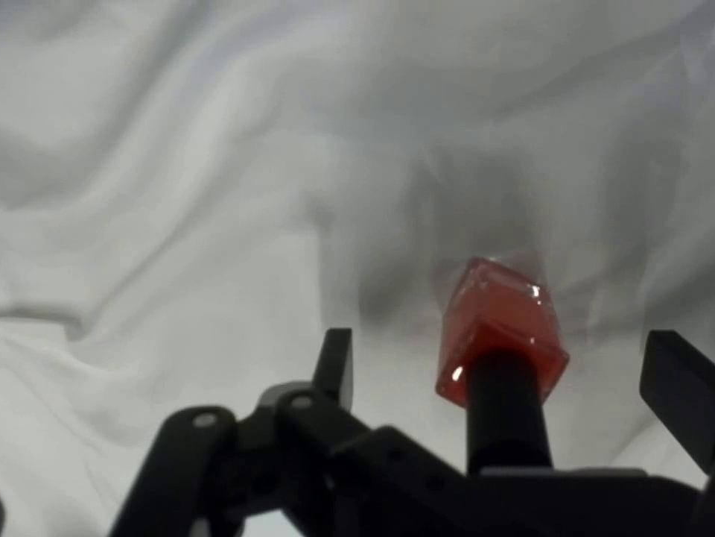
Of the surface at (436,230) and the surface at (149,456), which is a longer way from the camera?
surface at (436,230)
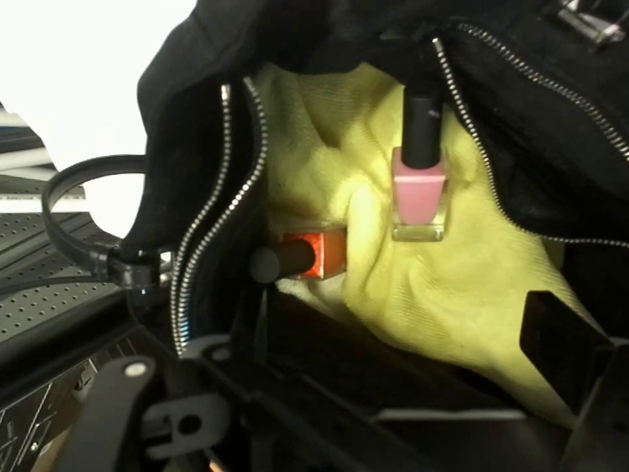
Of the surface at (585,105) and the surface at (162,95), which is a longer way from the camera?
surface at (585,105)
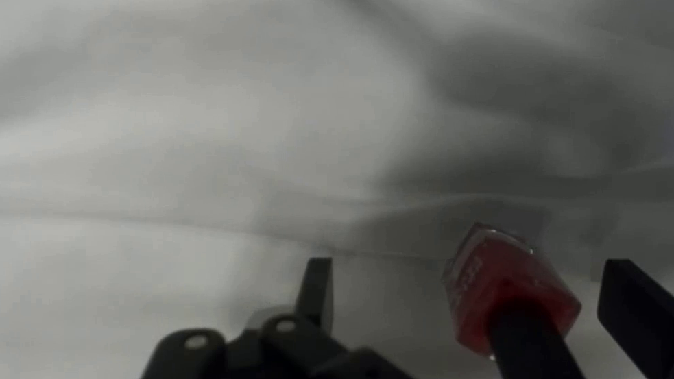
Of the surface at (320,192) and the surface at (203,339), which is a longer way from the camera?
surface at (320,192)
